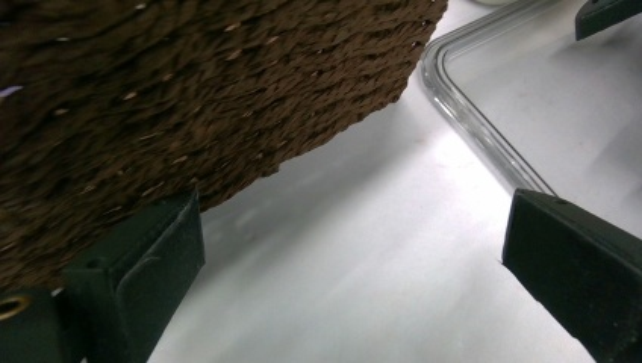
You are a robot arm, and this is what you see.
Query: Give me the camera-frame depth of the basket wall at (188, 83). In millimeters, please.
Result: It's about 79 mm away.
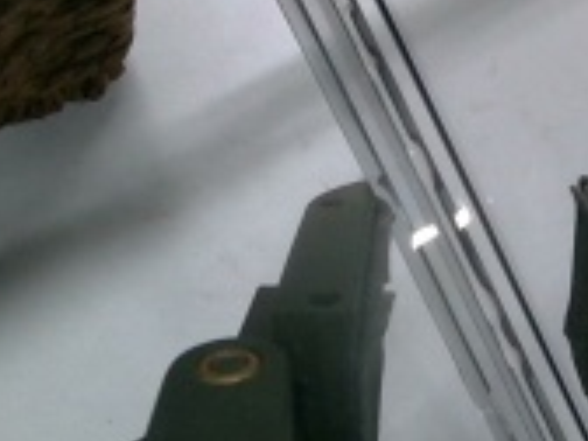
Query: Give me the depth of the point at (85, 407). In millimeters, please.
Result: It's about 128 mm away.
